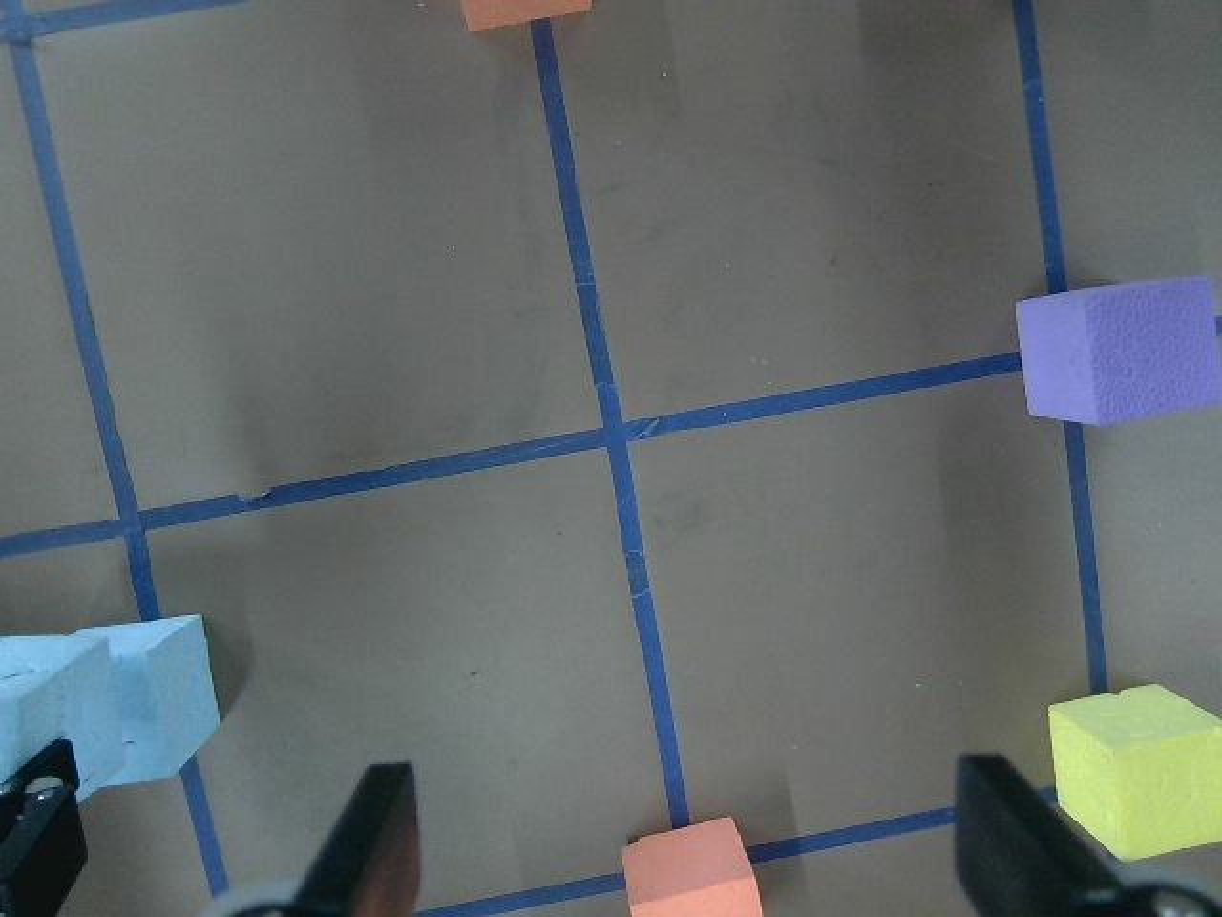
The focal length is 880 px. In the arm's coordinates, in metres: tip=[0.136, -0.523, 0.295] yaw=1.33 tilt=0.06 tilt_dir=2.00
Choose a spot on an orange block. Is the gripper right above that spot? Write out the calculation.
Orange block: pixel (690, 870)
Going straight down, the gripper lands at: (614, 539)
Gap right in the picture ≈ 0.033 m
Gap up in the picture ≈ -0.160 m
Picture right, in the arm's axes = (cos(yaw), sin(yaw)) = (cos(1.33), sin(1.33)) = (0.238, 0.971)
Picture up, in the arm's axes = (-sin(yaw), cos(yaw)) = (-0.971, 0.238)
Move = gap right × picture right + gap up × picture up = 0.033 × (0.238, 0.971) + (-0.160) × (-0.971, 0.238) = (0.163, -0.006) m
Goal = tip + move = (0.136, -0.523) + (0.163, -0.006) = (0.299, -0.529) m
Length of the move = √(0.163² + (-0.006)²) = 0.163 m
Lined up (within 0.02 m)? 0.163 ≥ 0.02, so no
